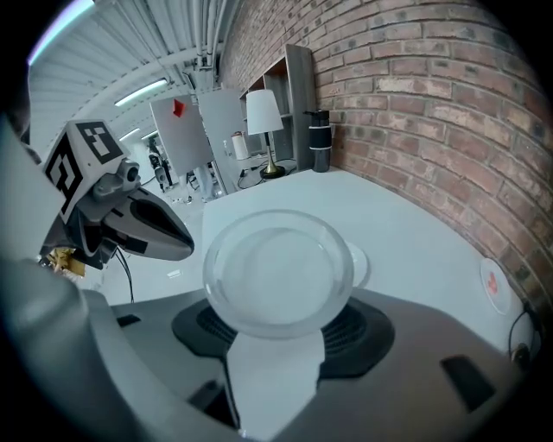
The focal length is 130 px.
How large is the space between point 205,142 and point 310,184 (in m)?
1.47

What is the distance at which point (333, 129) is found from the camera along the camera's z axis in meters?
0.48

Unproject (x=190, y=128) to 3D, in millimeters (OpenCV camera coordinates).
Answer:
(-951, -977, 1046)

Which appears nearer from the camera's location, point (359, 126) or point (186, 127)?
point (359, 126)

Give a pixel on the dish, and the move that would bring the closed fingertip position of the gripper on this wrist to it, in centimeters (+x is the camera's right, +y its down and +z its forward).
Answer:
[362, 264], offset (14.7, 2.3, 9.0)

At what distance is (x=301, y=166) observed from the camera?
2.049 ft

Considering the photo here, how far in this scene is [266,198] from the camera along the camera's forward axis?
1.380 ft

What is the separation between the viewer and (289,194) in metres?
0.42

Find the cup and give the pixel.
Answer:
[278,272]

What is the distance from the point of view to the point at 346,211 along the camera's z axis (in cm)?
32.0

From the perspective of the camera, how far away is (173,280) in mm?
1038

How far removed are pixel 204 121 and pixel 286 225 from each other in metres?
1.75

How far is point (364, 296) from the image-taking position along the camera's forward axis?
2.41 inches

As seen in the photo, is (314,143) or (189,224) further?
(189,224)

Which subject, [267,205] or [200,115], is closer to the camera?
[267,205]

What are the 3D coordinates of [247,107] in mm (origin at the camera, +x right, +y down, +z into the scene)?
(-136, -465, 429)

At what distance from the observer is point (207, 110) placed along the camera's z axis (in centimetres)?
107.2

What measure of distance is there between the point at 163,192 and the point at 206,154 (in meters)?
2.72

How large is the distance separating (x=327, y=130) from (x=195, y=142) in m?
1.43
